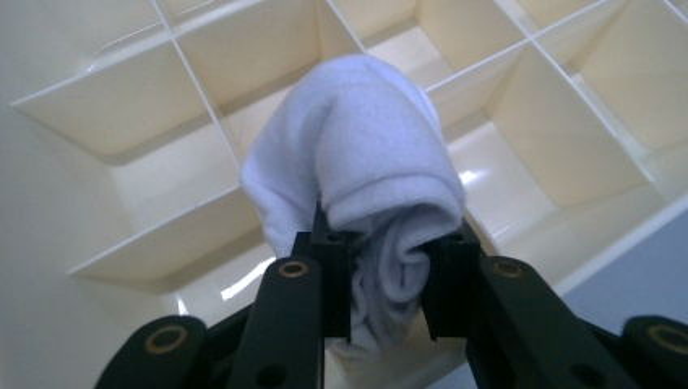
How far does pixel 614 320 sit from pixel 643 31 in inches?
4.77

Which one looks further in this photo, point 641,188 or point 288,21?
point 288,21

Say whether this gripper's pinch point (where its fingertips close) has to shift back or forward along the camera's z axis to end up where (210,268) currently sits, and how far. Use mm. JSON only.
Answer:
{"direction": "forward", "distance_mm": 34}

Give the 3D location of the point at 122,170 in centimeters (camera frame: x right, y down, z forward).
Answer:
(-10.1, -1.1, 15.9)

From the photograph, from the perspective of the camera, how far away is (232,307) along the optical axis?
14.3cm

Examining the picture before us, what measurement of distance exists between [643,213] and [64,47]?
0.228m

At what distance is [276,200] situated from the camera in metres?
0.087

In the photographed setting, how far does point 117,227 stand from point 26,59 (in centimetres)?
7.5

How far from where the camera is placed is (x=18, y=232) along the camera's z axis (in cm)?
9.2

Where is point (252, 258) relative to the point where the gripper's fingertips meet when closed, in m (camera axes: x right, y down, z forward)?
(-0.049, 0.020, 0.036)

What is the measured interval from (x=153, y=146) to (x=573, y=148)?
179mm

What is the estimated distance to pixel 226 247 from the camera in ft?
0.490

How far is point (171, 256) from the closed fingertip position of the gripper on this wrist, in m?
0.077

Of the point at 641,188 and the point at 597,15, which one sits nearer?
the point at 641,188

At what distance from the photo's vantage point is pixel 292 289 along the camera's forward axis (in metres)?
0.066

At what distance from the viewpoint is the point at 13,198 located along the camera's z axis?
0.096 metres

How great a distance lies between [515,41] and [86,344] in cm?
17.1

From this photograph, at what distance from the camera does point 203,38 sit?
0.132m

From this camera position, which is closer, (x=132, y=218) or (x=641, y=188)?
(x=641, y=188)

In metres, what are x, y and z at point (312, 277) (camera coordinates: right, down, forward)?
(-0.006, 0.016, 0.069)

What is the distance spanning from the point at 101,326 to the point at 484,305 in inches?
4.18

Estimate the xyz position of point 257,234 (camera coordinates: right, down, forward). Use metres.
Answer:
(-0.038, 0.017, 0.152)

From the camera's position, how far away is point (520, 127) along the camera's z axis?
15.4cm

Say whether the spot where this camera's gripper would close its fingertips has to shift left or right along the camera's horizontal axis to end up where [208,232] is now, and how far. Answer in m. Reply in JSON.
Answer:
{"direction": "left", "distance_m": 0.059}

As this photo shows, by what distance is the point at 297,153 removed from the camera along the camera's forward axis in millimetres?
83
